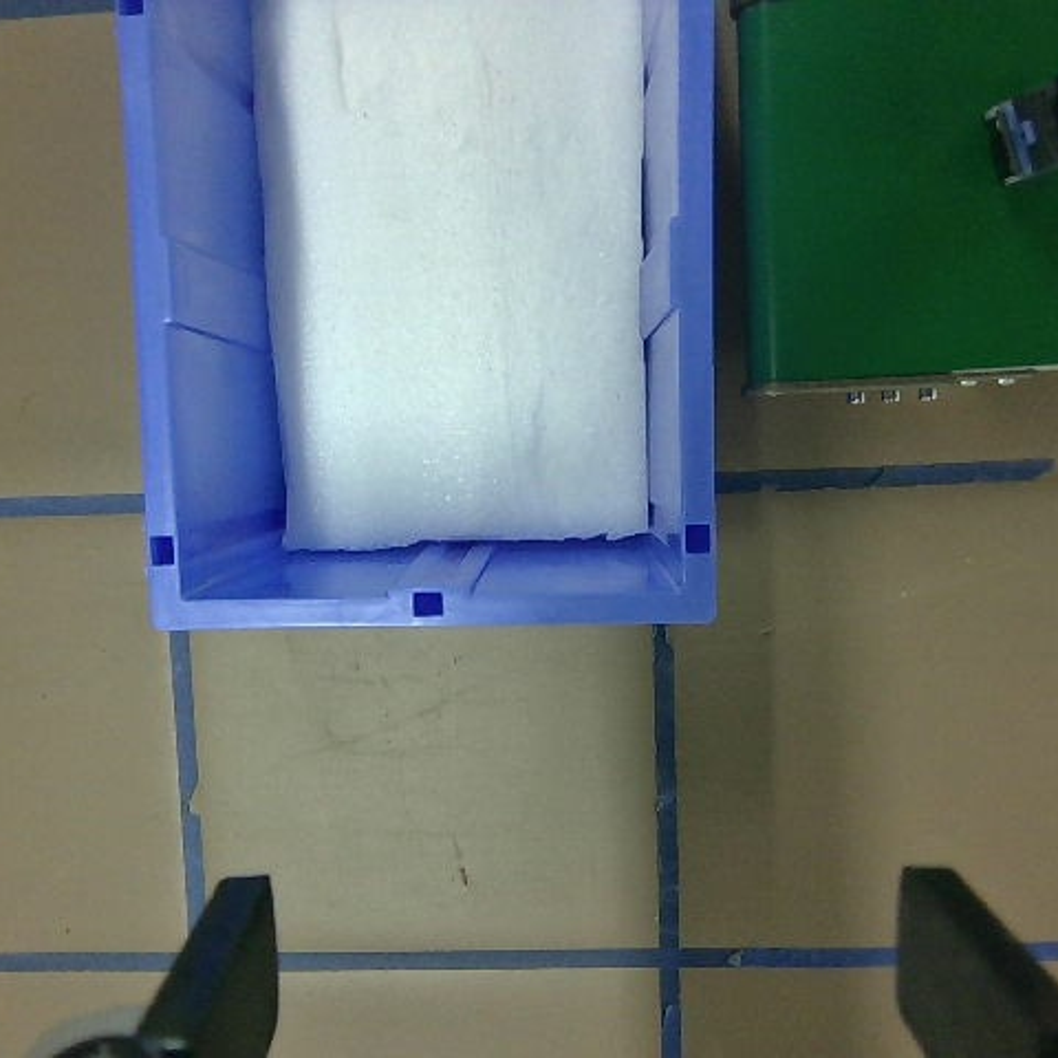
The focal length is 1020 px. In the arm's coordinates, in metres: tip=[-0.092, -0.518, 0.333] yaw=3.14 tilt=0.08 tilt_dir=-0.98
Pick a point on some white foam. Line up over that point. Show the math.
White foam: pixel (452, 142)
Going straight down, the gripper lands at: (561, 615)
Gap right in the image ≈ -0.043 m
Gap up in the image ≈ 0.215 m
Image right, in the arm's axes = (cos(yaw), sin(yaw)) = (cos(3.14), sin(3.14)) = (-1.000, 0.002)
Image up, in the arm's axes = (-sin(yaw), cos(yaw)) = (-0.002, -1.000)
Move = gap right × image right + gap up × image up = -0.043 × (-1.000, 0.002) + 0.215 × (-0.002, -1.000) = (0.043, -0.215) m
New position = tip + move = (-0.092, -0.518) + (0.043, -0.215) = (-0.049, -0.733) m
Distance to move = √(0.043² + (-0.215)²) = 0.219 m
Lined up already (within 0.02 m)? 0.219 ≥ 0.02, so no
